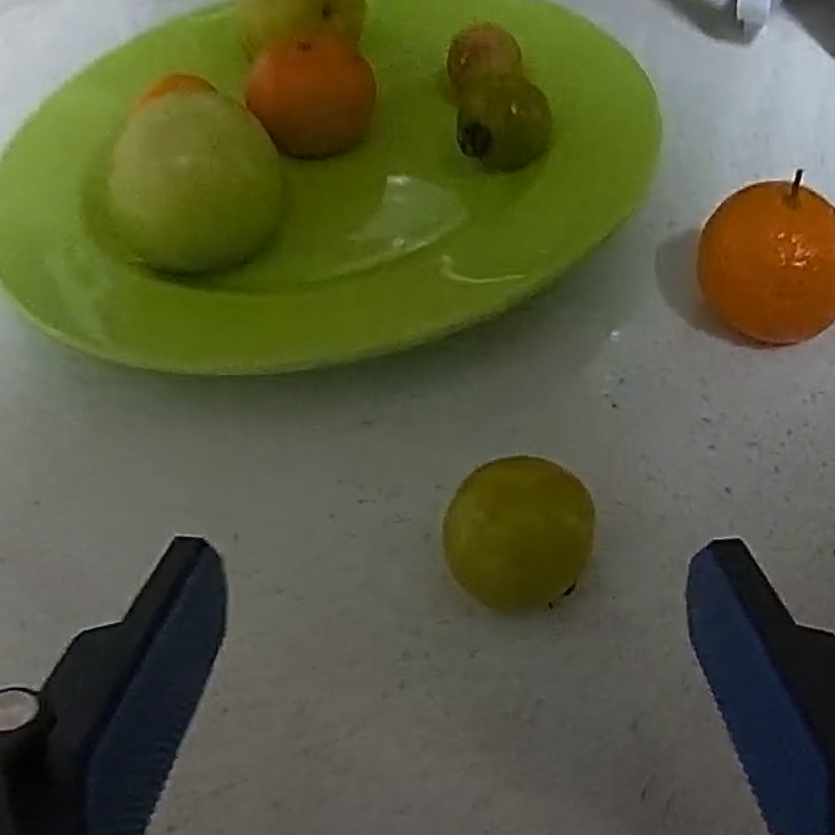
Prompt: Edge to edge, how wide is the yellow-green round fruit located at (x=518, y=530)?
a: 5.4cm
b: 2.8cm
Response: b

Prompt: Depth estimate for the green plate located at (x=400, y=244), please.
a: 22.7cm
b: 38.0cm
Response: a

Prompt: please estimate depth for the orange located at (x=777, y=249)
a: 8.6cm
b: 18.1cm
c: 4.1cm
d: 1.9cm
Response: b

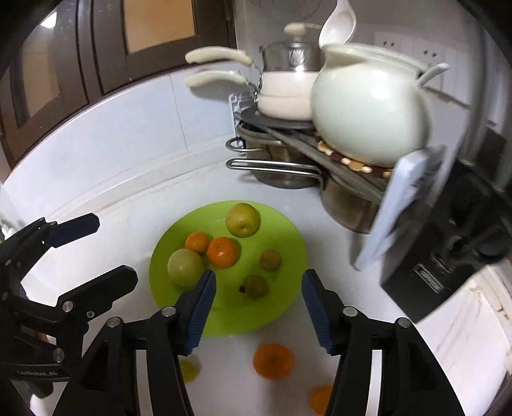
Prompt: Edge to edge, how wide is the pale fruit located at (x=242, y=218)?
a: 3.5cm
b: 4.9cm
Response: b

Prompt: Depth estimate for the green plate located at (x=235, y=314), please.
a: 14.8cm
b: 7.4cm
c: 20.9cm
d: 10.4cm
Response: c

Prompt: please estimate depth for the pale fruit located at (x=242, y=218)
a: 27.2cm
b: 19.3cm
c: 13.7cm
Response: a

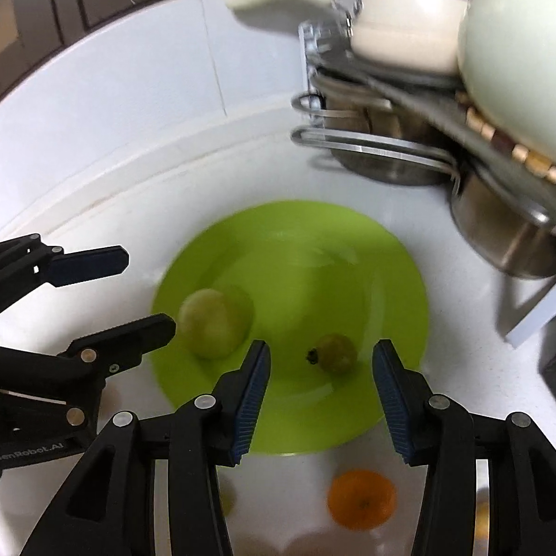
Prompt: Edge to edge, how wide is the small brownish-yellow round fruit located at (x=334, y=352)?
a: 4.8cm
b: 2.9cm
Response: b

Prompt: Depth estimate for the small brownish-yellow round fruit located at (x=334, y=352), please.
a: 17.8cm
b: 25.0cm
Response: a

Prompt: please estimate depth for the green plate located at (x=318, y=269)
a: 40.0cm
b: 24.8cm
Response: b

